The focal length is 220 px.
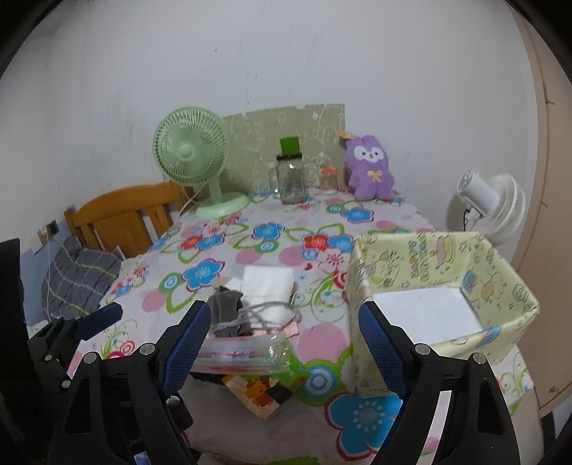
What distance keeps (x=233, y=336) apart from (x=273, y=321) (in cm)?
5.0

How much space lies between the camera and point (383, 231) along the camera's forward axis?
43.8 centimetres

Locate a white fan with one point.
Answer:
[490, 203]

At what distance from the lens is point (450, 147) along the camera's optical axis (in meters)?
0.580

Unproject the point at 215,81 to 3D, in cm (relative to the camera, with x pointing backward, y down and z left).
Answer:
(-55.1, -53.7, 22.5)

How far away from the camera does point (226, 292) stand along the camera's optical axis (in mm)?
228

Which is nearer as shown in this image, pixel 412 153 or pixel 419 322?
pixel 419 322

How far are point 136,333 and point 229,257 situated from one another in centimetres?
23.2

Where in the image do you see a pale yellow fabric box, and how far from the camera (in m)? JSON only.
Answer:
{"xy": [443, 286], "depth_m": 0.256}

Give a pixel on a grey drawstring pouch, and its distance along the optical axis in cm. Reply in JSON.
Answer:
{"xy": [227, 308], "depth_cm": 22.2}

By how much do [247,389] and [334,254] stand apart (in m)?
0.279

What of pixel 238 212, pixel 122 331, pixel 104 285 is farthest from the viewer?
pixel 104 285

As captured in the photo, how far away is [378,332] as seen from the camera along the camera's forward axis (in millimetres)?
87

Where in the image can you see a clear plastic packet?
(247, 352)

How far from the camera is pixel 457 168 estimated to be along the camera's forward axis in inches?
24.20

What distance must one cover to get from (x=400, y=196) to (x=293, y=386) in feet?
2.011

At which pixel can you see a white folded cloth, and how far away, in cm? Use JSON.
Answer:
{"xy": [266, 284], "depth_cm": 28.0}

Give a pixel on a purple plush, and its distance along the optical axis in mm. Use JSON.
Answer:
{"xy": [372, 167], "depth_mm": 557}

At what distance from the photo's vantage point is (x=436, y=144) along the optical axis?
588 mm

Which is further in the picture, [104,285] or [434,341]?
[104,285]

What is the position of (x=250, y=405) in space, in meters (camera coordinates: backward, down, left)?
(-0.159, 0.144, 0.030)

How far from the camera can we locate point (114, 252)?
0.866 m

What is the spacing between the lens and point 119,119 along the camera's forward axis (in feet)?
1.971
